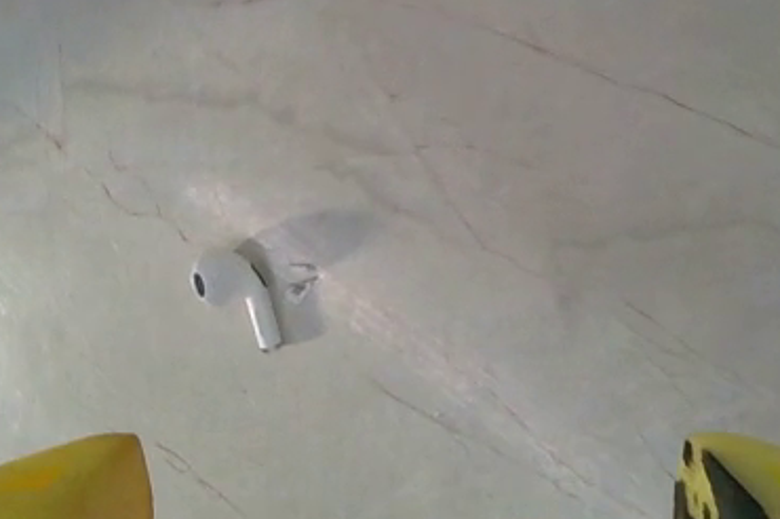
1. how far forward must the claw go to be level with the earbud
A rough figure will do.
0.12 m
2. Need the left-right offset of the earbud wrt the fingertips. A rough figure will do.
0.05 m to the left
